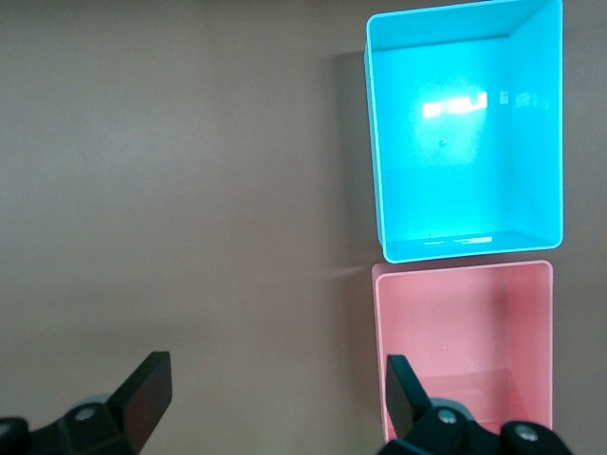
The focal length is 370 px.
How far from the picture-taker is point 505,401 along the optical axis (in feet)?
2.035

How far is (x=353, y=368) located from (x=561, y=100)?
1.626 ft

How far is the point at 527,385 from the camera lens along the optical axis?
1.858 feet

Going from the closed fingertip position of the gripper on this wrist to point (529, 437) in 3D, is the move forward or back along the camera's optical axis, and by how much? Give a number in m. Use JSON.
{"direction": "back", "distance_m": 0.071}

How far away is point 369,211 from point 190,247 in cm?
29.8

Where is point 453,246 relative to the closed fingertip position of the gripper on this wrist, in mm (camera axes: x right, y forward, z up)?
(224, 365, 34)

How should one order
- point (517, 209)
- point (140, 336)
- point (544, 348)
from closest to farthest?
point (544, 348) → point (517, 209) → point (140, 336)

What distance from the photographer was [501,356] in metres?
0.610

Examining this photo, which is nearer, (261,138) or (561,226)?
(561,226)

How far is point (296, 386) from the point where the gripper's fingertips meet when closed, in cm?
51.1

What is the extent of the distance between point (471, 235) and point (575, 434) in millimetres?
395

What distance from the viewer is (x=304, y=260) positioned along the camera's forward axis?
0.600 meters

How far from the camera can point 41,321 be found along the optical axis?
630 mm

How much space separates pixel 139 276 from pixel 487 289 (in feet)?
1.886

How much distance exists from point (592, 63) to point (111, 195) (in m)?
0.773

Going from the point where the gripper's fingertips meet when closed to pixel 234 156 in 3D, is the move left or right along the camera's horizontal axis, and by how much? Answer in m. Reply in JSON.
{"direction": "left", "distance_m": 0.102}

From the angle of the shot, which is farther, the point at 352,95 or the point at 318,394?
the point at 318,394

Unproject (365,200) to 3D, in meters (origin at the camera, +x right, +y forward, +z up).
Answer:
(0.095, 0.585, 0.045)

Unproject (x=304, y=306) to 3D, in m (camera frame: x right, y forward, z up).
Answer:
(-0.002, 0.610, -0.129)

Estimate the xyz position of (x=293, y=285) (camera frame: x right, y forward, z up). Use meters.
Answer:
(-0.020, 0.607, -0.094)

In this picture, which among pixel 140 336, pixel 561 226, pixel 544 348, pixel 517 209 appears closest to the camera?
pixel 561 226

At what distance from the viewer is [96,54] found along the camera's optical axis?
0.569m

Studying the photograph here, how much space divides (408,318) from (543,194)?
0.898 ft

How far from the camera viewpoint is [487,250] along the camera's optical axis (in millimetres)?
493

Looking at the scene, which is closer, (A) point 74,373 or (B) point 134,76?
(B) point 134,76

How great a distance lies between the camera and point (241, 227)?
23.52 inches

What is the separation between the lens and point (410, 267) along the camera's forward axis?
1.776ft
